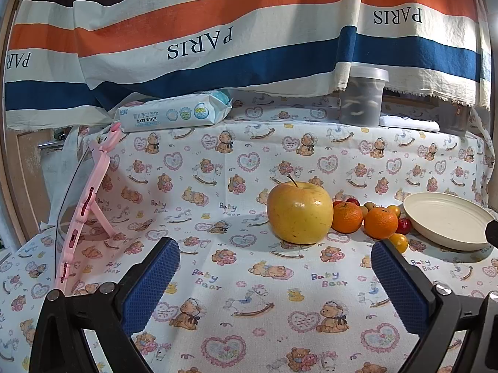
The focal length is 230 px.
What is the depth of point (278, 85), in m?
0.398
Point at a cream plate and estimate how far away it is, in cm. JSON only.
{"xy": [450, 221], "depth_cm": 30.5}
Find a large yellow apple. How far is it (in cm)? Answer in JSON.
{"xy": [298, 207], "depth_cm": 26.7}
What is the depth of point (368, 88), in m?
0.347
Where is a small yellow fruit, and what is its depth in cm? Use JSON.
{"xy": [401, 242], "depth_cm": 24.4}
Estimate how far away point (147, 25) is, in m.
0.285
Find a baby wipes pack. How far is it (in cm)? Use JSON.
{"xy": [208, 107], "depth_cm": 33.7}
